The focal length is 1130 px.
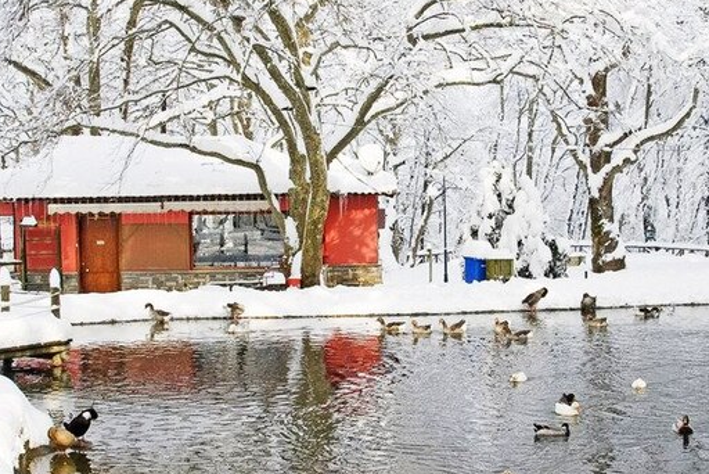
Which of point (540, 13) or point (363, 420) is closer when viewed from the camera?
point (363, 420)

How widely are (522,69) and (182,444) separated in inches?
815

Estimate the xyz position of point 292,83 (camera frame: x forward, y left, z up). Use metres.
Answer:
(31.34, 1.68, 4.18)

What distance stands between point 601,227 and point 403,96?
9.03 meters

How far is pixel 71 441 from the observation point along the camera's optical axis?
14348mm

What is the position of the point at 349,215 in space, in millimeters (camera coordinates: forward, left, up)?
(36523, 151, 687)

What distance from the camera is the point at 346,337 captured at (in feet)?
82.9

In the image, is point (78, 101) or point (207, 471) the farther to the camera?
point (78, 101)

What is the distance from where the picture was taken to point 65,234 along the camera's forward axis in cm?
3697

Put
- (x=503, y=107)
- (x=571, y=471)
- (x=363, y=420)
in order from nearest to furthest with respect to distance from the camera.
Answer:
(x=571, y=471) < (x=363, y=420) < (x=503, y=107)

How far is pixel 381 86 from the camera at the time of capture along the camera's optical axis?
2990 centimetres

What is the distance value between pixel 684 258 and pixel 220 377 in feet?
82.0

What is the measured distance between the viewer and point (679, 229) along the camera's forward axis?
162ft

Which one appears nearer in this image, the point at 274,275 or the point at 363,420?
the point at 363,420

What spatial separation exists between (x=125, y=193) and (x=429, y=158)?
18.5m

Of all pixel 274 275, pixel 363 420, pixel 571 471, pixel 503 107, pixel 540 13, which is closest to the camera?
pixel 571 471

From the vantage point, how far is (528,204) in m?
36.2

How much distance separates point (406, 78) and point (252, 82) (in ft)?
15.5

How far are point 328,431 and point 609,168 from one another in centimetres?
2257

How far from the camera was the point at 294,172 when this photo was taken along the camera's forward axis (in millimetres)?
32771

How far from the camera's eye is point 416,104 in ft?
97.9

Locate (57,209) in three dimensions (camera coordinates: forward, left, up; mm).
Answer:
(35869, 9210, 827)

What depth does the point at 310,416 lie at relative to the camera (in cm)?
1605
